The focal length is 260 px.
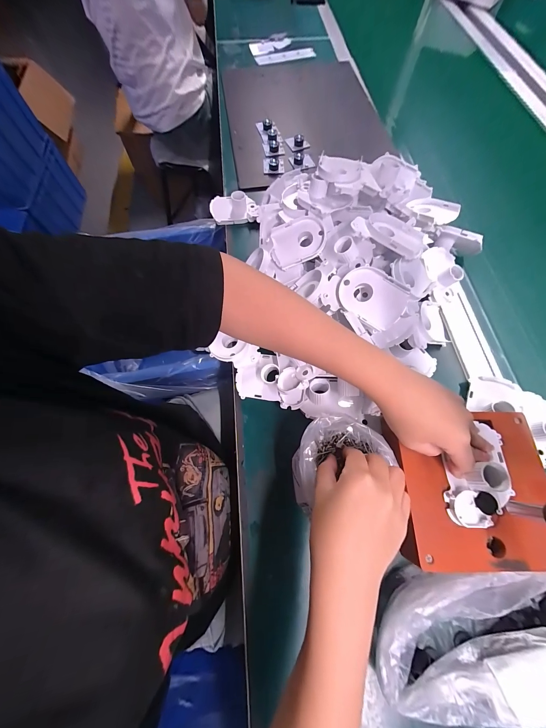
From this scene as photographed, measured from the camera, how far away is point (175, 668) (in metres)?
0.47

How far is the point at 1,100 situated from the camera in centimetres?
96.9

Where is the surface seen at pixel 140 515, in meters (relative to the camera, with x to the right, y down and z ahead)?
(-0.103, 0.118, 0.200)

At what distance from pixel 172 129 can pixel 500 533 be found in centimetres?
128.5

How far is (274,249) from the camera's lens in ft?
1.27

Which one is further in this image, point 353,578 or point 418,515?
point 418,515

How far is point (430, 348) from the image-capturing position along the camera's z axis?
1.348 feet

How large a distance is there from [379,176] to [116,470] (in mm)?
490

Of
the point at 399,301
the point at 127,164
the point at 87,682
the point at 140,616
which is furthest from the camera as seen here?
the point at 127,164

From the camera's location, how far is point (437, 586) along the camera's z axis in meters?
0.26

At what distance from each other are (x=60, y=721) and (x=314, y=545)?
0.546 feet

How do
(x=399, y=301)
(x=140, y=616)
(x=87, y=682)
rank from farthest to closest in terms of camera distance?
(x=399, y=301)
(x=140, y=616)
(x=87, y=682)

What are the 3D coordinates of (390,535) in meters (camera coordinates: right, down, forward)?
(0.092, 0.133, 0.200)

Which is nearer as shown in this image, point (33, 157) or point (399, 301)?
point (399, 301)

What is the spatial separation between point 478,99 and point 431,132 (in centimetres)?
19.2

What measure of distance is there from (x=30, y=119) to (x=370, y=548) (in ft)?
5.86

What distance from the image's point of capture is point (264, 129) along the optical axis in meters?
0.58

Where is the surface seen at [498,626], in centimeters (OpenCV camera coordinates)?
(24.2, 28.1, 27.6)

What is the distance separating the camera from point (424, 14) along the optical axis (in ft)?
2.90

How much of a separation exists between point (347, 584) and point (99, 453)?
0.682 feet

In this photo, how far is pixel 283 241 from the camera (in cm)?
40.5

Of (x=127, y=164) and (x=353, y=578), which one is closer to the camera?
(x=353, y=578)

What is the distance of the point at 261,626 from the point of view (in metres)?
0.27
